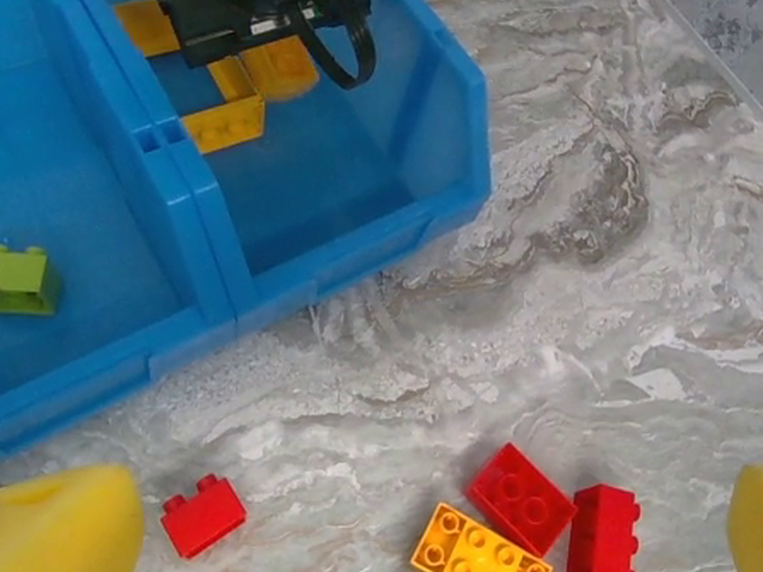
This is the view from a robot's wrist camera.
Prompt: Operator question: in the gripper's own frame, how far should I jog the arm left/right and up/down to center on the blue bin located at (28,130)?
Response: Left: 0.233 m; down: 0.030 m

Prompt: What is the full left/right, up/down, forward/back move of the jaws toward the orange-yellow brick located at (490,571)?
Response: Right: 0.028 m; down: 0.201 m; forward: 0.151 m

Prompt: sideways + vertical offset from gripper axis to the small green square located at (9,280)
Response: Left: 0.198 m; down: 0.074 m

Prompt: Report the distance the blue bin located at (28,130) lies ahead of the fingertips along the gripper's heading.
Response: Approx. 0.303 m

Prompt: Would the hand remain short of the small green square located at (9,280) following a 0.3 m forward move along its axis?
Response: Nope

